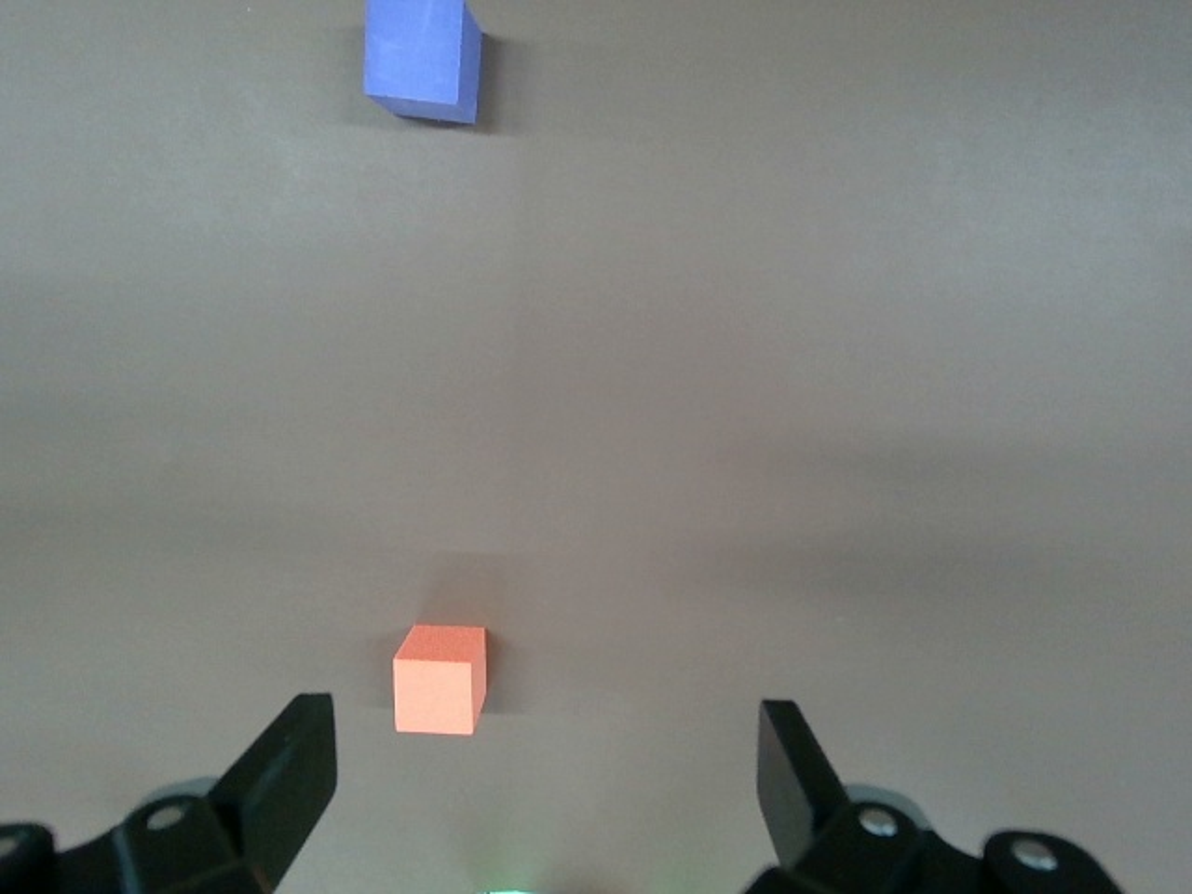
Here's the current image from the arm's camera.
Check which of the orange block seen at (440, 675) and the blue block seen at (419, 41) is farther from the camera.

the orange block

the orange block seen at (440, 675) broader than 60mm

yes

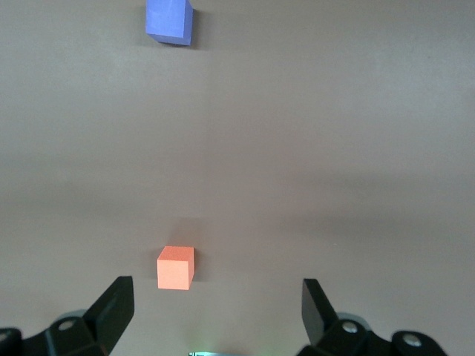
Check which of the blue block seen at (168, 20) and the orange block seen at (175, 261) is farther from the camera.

the orange block

